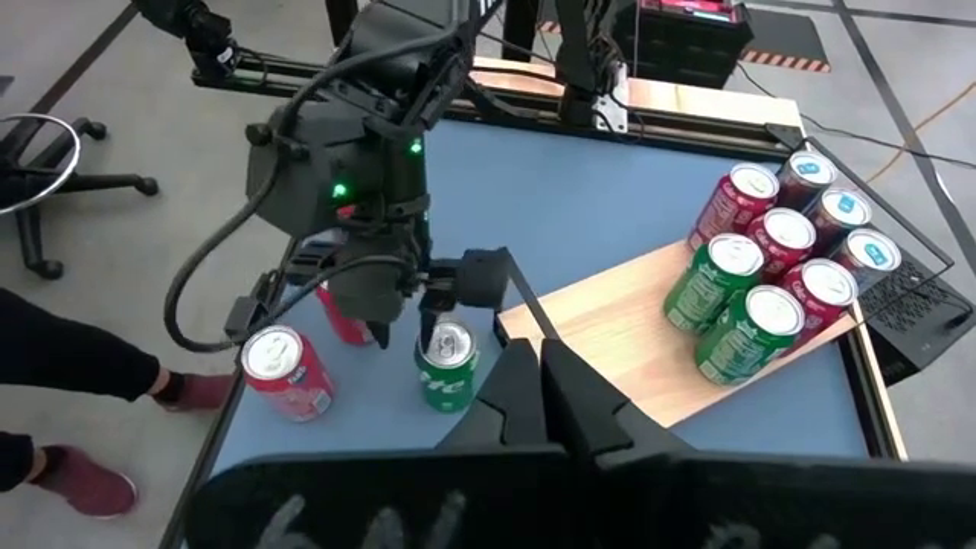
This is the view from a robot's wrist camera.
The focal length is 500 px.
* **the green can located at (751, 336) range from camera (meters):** 0.457
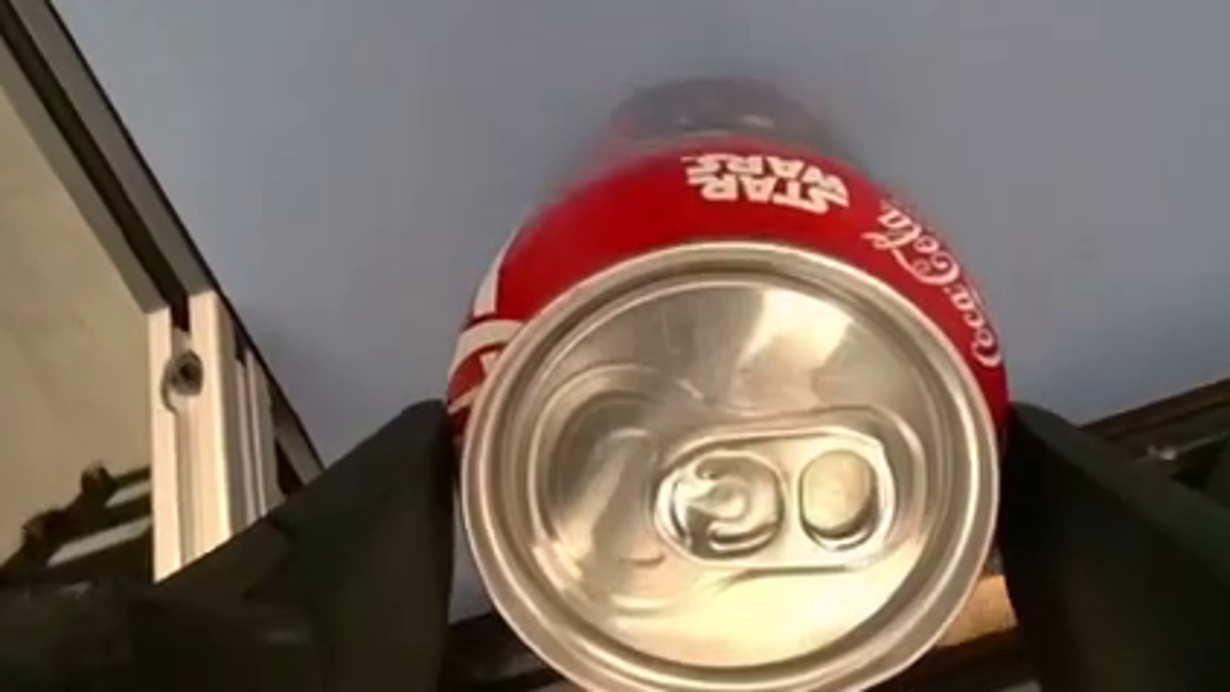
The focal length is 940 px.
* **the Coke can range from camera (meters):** 0.090
